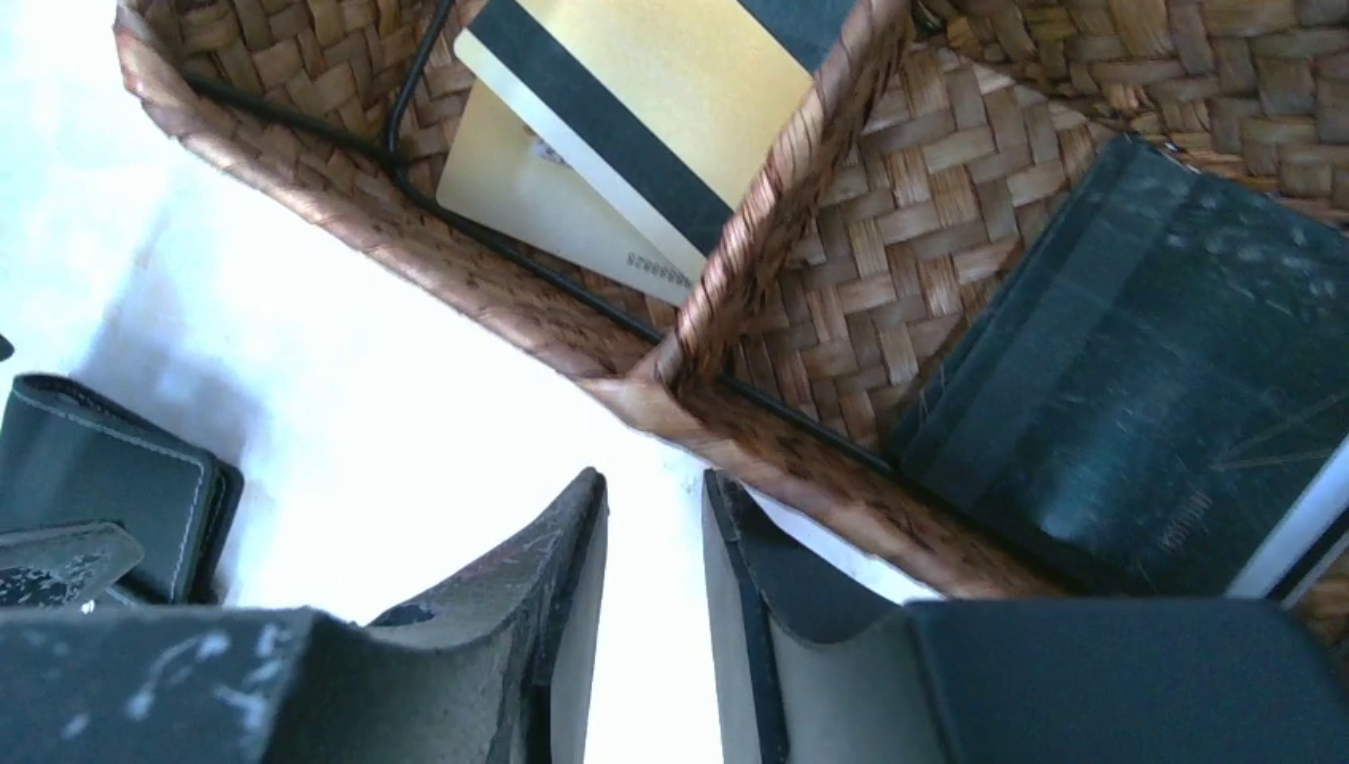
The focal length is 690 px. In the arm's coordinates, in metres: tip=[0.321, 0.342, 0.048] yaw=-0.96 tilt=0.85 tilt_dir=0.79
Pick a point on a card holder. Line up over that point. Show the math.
Card holder: at (96, 465)
Where the gripper would land: (683, 460)
Gap right in the picture ≈ -0.169 m
Gap up in the picture ≈ -0.005 m
Picture right, in the arm's axes = (cos(yaw), sin(yaw)) = (cos(-0.96), sin(-0.96)) = (0.574, -0.819)
Picture up, in the arm's axes = (-sin(yaw), cos(yaw)) = (0.819, 0.574)
Move = gap right · picture right + gap up · picture up = -0.169 · (0.574, -0.819) + (-0.005) · (0.819, 0.574) = (-0.101, 0.136) m
Target = tip + move = (0.321, 0.342) + (-0.101, 0.136) = (0.220, 0.478) m
Distance to move = √((-0.101)² + 0.136²) = 0.169 m
Already lined up (within 0.02 m)? 0.169 ≥ 0.02, so no
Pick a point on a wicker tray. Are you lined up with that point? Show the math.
Wicker tray: at (816, 322)
Where the gripper would land: (683, 460)
Gap right in the picture ≈ 0.035 m
Gap up in the picture ≈ 0.036 m
Picture right, in the arm's axes = (cos(yaw), sin(yaw)) = (cos(-0.96), sin(-0.96)) = (0.574, -0.819)
Picture up, in the arm's axes = (-sin(yaw), cos(yaw)) = (0.819, 0.574)
Move = gap right · picture right + gap up · picture up = 0.035 · (0.574, -0.819) + 0.036 · (0.819, 0.574) = (0.050, -0.008) m
Target = tip + move = (0.321, 0.342) + (0.050, -0.008) = (0.371, 0.334) m
Distance to move = √(0.050² + (-0.008)²) = 0.051 m
Lined up (within 0.02 m)? 0.051 ≥ 0.02, so no
